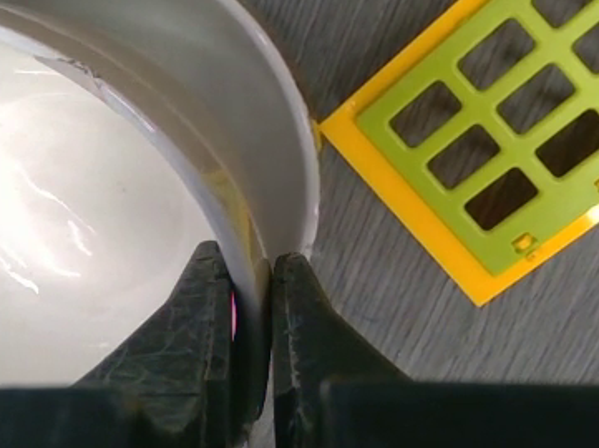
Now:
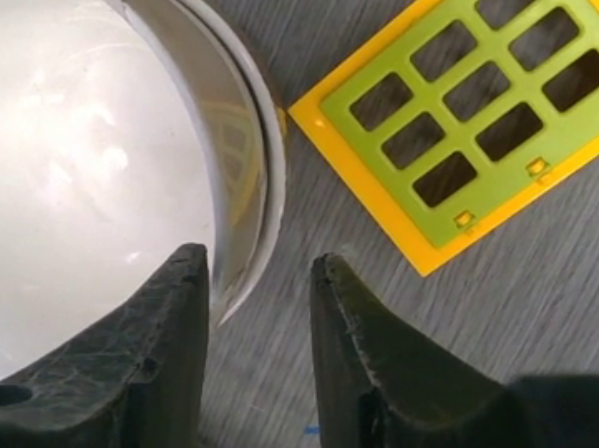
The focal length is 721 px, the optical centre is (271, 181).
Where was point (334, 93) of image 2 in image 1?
[370, 107]
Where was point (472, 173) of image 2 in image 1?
[532, 191]
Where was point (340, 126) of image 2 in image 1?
[380, 143]
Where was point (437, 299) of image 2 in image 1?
[489, 321]
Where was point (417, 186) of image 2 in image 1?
[469, 208]
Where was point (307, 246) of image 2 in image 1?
[343, 269]
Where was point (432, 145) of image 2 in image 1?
[485, 161]
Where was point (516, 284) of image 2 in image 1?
[579, 302]
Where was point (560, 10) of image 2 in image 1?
out of view
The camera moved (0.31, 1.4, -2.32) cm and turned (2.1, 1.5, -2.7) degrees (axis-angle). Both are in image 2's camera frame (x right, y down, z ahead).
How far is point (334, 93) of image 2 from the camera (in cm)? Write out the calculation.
Same point in image 1: (370, 107)
Lens distortion: small
With the camera's turn undone = (370, 107) rotated by (-2.1, -1.5, 2.7) degrees = (353, 138)
Shift in y = 138 - 93 = 45 px
Pixels from centre = 138 - 181 = -43 px
Depth = (focal length · move down - pixels from centre · move ahead) / shift = (721 · 1.4 - (-43) · (-2.32)) / 45 = (1009.4 - 99.76) / 45 = 909.64 / 45 = 20.2 cm
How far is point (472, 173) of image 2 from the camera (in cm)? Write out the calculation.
Same point in image 1: (532, 191)
Lens distortion: small
With the camera's turn undone = (532, 191) rotated by (-2.1, -1.5, 2.7) degrees = (510, 229)
Shift in y = 229 - 173 = 56 px
Pixels from centre = 229 - 181 = 48 px
Depth = (focal length · move down - pixels from centre · move ahead) / shift = (721 · 1.4 - 48 · (-2.32)) / 56 = (1009.4 - (-111.36)) / 56 = 1120.76 / 56 = 20.0 cm
